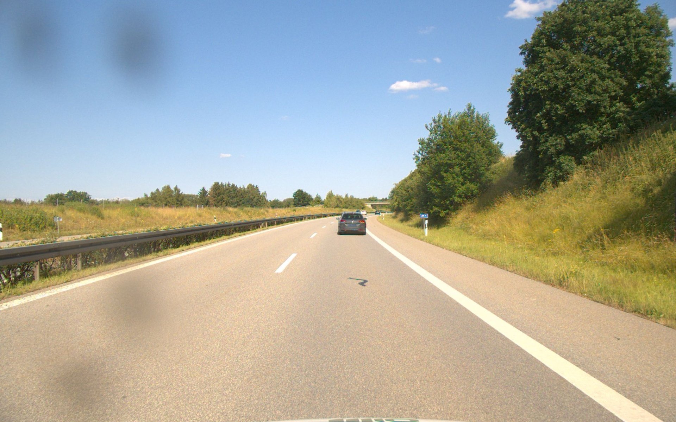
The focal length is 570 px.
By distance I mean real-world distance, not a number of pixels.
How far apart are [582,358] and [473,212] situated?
3110 cm

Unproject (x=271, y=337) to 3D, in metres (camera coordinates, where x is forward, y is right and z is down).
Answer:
(6.79, -0.86, 1.48)

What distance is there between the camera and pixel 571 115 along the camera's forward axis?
29900 mm

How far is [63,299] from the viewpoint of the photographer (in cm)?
948

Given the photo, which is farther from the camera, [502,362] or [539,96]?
[539,96]

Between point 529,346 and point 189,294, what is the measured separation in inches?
239

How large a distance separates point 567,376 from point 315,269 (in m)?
9.72

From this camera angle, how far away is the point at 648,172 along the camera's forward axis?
825 inches

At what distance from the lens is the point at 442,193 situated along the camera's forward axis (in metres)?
46.2

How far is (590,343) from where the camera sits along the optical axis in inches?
262

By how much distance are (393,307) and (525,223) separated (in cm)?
1880

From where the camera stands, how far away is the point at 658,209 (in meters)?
17.3

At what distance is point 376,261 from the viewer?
16.8m

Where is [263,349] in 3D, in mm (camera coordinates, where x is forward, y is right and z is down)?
(6213, -879, 1477)

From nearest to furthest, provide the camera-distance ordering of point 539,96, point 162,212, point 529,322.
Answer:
1. point 529,322
2. point 539,96
3. point 162,212

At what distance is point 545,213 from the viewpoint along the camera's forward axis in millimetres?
26429

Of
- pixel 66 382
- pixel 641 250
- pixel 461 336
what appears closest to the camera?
pixel 66 382

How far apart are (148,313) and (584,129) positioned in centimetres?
2604

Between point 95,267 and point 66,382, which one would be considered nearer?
point 66,382

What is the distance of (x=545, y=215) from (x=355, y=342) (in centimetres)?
2188

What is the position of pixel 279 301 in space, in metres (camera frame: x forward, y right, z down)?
(9.42, -1.06, 1.49)

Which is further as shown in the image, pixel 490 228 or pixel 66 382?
pixel 490 228

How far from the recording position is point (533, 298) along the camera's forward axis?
10.0 metres
